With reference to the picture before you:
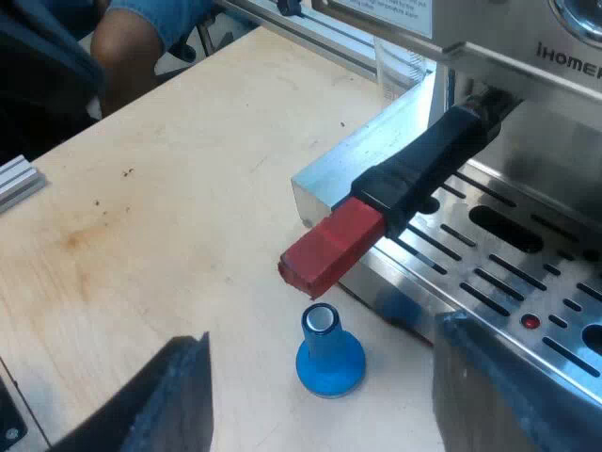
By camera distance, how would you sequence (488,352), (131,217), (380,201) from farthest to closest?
1. (131,217)
2. (380,201)
3. (488,352)

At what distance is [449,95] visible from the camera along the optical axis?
420mm

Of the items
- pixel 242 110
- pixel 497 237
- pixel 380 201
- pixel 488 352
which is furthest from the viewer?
pixel 242 110

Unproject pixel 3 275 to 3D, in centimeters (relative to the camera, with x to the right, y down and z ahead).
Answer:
(-27.8, 3.5, 52.7)

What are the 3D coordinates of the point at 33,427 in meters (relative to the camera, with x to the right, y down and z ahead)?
(-0.203, 0.141, 0.427)

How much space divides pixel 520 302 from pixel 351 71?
0.369m

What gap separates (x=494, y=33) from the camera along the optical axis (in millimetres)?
229

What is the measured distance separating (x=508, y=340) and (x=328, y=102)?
0.350 meters

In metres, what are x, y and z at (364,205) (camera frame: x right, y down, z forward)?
(0.025, -0.014, 0.257)

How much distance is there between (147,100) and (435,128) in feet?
1.564

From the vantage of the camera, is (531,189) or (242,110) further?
(242,110)

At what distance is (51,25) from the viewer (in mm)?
239

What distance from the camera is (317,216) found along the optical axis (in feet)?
1.589

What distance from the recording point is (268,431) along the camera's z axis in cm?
40.0

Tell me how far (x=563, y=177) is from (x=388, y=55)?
0.197 m

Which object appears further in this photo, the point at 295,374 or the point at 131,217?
the point at 131,217

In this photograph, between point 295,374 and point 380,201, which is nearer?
point 380,201

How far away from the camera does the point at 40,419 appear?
430 millimetres

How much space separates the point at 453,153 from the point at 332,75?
1.320ft

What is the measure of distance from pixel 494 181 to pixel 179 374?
383 mm

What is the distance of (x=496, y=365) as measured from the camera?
3.62 inches

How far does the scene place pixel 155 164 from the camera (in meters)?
0.596

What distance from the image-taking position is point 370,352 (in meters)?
0.426
